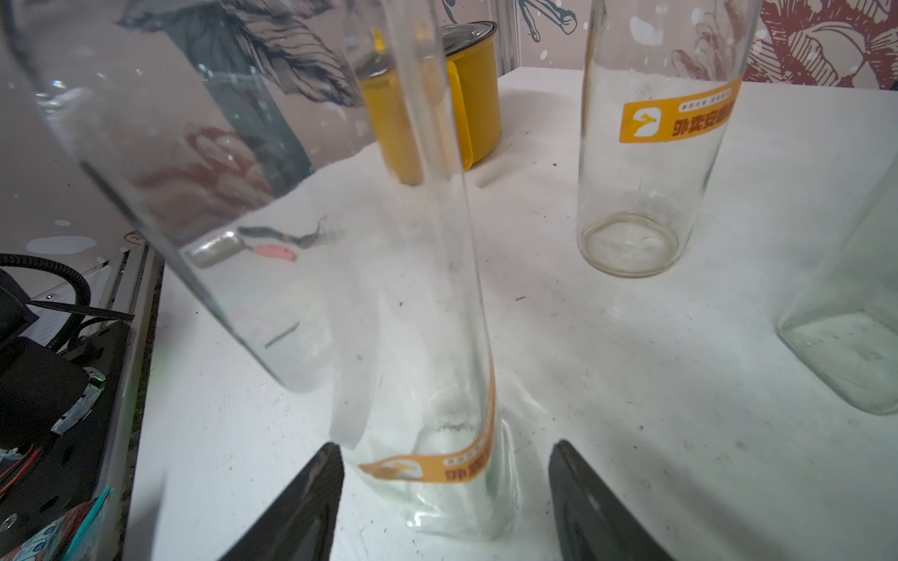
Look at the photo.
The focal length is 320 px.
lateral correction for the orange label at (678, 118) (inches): right 4.4
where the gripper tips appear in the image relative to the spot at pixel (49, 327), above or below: below
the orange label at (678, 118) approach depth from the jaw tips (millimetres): 108
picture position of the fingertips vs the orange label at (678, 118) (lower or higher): lower
